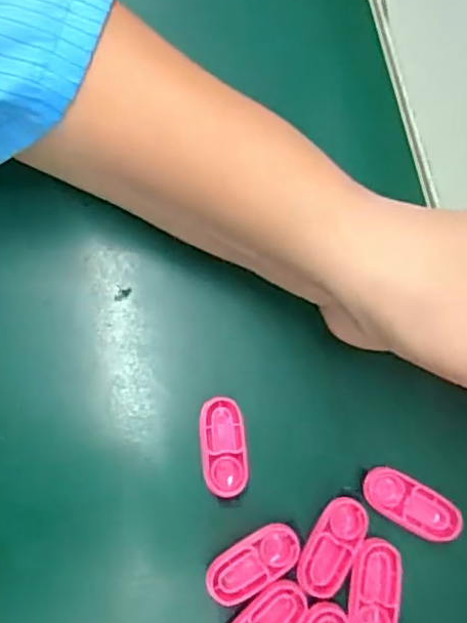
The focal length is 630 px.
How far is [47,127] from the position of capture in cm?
20.1

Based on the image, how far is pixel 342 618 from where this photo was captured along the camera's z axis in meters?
0.22

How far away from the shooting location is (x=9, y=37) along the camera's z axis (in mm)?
185

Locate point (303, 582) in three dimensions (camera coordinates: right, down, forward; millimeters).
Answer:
(23, 92, 221)

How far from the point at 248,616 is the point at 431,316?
119 mm

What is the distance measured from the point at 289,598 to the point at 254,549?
0.064 feet

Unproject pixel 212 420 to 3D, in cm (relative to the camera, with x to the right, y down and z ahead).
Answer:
(-0.8, 3.9, 23.0)

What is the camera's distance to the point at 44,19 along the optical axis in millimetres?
188

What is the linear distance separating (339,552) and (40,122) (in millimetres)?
176

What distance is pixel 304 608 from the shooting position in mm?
218

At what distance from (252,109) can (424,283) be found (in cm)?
7.7

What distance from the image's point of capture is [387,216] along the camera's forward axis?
0.18 meters

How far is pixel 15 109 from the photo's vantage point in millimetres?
192

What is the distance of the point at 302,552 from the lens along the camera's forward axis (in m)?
0.22

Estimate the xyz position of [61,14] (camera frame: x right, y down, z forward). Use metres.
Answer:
(-0.054, -0.093, 0.191)

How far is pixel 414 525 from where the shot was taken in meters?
0.23
